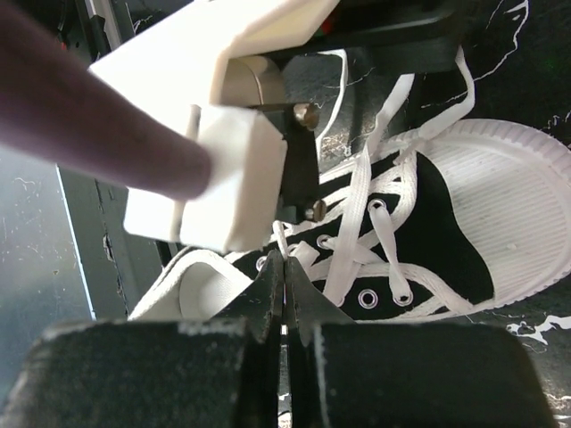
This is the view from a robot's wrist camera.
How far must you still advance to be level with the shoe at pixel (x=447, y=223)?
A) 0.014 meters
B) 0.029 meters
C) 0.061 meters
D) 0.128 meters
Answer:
A
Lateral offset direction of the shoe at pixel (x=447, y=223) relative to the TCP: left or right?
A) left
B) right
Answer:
B
